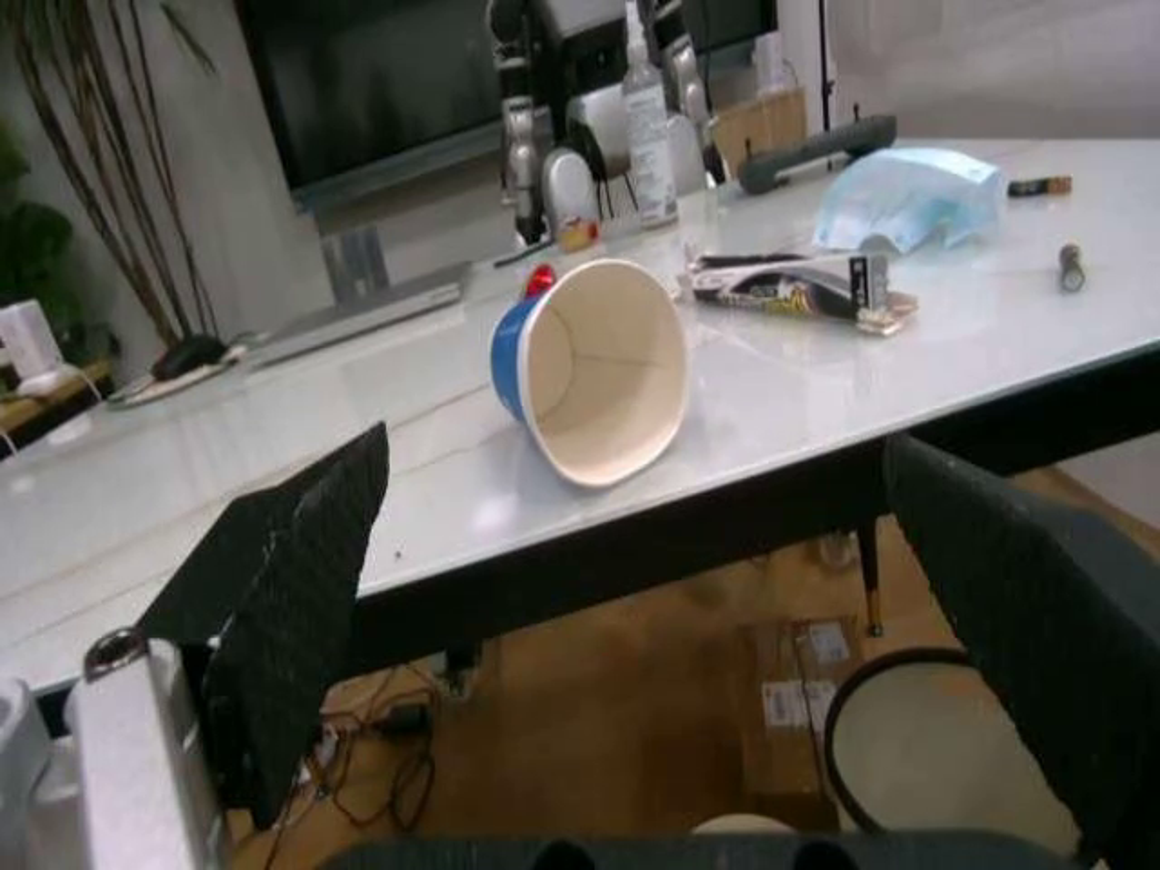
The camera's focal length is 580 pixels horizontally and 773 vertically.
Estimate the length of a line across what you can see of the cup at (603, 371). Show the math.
Real size ~ 9.0 cm
Opposite edges: (521, 421), (678, 326)
Size in pixels = sqrt((678 - 521)**2 + (421 - 326)**2) = 184 px
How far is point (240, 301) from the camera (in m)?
2.578
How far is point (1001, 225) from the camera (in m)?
0.452
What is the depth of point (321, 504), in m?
0.092
